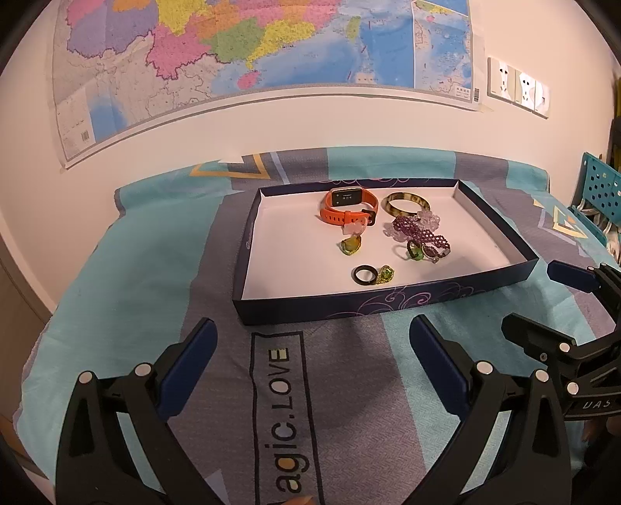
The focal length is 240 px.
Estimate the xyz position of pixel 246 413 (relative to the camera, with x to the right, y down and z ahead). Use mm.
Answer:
(-42, 104, 123)

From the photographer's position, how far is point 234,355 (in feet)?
0.52

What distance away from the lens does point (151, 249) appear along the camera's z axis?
0.26 meters

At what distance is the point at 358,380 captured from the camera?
14.1 cm

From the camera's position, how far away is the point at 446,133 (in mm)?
365

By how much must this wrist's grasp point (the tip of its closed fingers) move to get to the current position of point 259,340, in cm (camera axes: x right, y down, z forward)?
(-3.9, 3.2, 3.7)

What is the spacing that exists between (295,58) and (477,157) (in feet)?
1.30

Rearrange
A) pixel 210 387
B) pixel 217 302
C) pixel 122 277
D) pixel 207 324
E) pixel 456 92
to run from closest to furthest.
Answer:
1. pixel 207 324
2. pixel 210 387
3. pixel 217 302
4. pixel 122 277
5. pixel 456 92

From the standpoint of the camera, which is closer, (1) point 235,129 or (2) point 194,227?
(2) point 194,227

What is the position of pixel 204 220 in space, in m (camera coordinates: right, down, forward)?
(-0.149, -0.043, 0.306)

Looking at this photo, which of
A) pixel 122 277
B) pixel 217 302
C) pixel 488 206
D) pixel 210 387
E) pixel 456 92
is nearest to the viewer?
pixel 210 387

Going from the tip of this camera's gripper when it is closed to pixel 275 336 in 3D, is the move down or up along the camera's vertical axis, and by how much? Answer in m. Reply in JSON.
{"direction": "down", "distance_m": 0.030}

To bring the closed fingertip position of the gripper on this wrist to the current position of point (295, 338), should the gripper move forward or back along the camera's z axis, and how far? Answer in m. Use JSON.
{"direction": "forward", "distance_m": 0.038}

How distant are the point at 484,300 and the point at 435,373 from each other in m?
0.15

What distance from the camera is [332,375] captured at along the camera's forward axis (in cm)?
14.5

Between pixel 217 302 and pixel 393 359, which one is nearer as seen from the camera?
pixel 393 359

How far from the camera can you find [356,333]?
0.557 feet

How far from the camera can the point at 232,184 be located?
1.284ft

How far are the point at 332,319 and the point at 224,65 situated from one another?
1.291 feet

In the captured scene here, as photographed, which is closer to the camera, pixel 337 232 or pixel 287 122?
pixel 337 232

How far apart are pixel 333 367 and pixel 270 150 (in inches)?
13.83

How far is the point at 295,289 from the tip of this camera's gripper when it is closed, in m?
0.07

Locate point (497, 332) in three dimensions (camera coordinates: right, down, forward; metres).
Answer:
(0.159, 0.070, 0.150)

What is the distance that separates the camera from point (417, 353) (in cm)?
9.8

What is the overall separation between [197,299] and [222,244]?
0.08 meters

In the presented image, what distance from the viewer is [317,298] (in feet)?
0.53

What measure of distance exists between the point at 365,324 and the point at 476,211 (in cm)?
23.8
